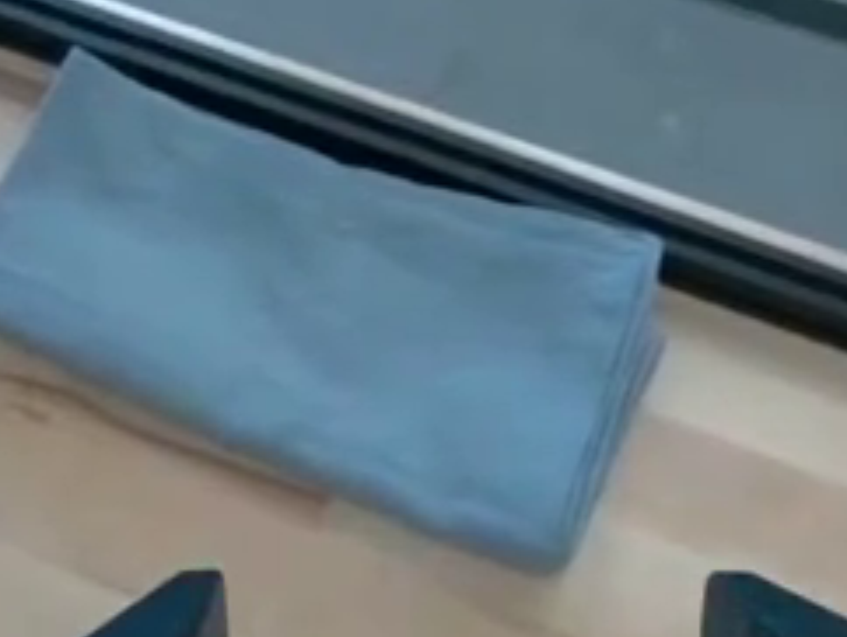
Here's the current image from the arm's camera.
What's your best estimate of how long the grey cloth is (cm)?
23.9 centimetres

